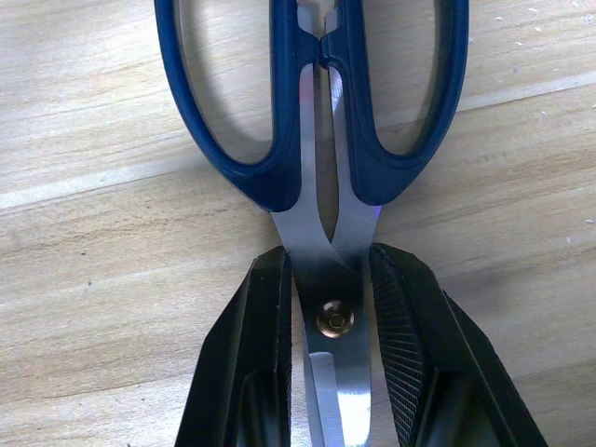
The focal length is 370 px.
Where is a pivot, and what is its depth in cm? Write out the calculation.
Location: (333, 319)
Edges: (335, 300), (335, 337)
Size in the image = 337 − 300 = 37 px
True size ≈ 1.0 cm
Distance from the camera = focal length × true size / size in the image = 370 × 1.0 / 37 = 10.0 cm
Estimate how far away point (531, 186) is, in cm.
10.8
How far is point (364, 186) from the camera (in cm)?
9.5
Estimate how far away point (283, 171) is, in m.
0.095
